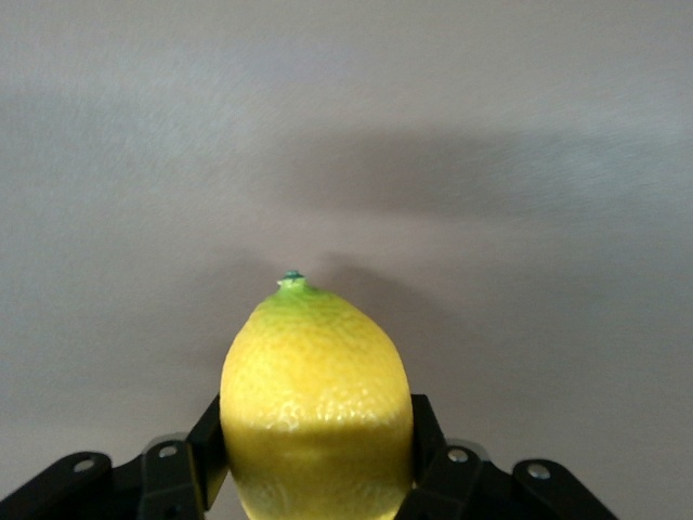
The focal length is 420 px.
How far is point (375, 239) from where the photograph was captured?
0.561ft

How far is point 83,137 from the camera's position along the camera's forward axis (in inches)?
6.26

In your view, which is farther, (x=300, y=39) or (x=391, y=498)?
(x=300, y=39)

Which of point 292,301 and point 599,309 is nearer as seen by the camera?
point 292,301

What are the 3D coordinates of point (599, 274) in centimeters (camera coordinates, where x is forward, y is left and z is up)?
(17.6, -10.5, -0.4)

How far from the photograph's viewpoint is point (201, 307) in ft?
0.583

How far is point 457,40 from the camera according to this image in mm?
152

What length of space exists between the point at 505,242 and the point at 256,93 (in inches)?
4.48

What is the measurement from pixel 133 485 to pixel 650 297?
0.203 metres

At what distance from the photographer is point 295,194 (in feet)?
0.544

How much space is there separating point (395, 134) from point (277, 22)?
0.058 m

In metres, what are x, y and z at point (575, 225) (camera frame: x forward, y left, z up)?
(0.170, -0.092, 0.016)

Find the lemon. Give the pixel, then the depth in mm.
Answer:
(314,407), 110 mm

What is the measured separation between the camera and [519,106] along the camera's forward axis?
0.518 ft

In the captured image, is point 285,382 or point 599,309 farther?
point 599,309

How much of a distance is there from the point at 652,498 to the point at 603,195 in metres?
0.157

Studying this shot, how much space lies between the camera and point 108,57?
0.498ft

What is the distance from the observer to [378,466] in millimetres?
113
